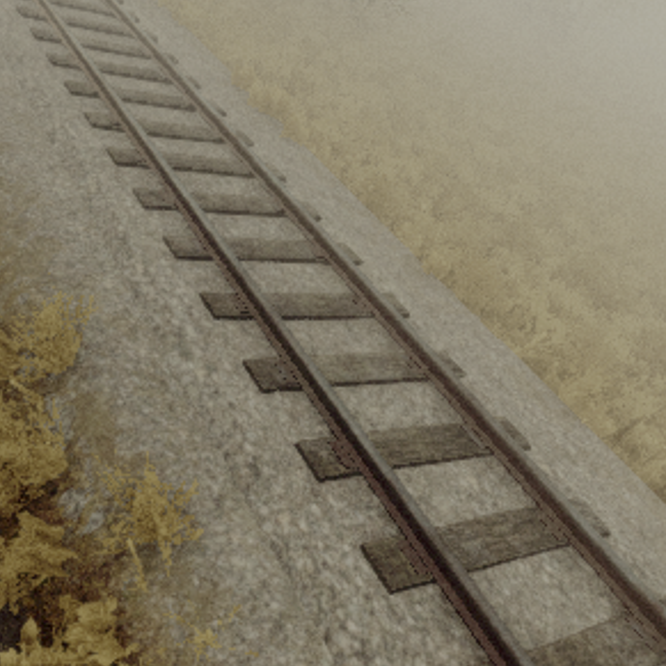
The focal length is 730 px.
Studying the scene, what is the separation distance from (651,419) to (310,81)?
9.72 meters

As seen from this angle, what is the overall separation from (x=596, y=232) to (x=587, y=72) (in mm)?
17775

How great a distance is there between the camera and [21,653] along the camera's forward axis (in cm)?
405

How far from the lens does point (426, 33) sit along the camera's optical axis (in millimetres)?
25434

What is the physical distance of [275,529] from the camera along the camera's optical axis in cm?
528

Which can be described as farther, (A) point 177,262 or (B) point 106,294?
(A) point 177,262

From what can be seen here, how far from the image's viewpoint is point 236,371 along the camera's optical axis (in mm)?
6374

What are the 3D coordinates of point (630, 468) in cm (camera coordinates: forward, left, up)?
(885, -320, -152)

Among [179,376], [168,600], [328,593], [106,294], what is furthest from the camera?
[106,294]

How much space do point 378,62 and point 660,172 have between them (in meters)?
7.82

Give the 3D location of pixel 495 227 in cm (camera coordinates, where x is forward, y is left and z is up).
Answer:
(1313, -260, 176)

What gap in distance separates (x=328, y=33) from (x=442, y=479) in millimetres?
16955

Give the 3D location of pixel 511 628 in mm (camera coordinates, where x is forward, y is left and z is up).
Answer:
(5377, -1196, -2072)

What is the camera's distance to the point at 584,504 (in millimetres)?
6855

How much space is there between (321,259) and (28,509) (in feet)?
15.2

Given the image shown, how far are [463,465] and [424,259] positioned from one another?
15.7 ft

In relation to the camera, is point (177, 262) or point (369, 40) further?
point (369, 40)

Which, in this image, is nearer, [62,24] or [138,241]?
[138,241]

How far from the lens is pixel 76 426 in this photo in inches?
213

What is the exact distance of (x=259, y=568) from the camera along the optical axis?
499 centimetres

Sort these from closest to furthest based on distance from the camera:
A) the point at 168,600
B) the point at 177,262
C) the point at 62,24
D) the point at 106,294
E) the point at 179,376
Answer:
the point at 168,600 → the point at 179,376 → the point at 106,294 → the point at 177,262 → the point at 62,24

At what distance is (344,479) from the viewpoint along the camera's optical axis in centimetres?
586

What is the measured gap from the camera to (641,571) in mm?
6523
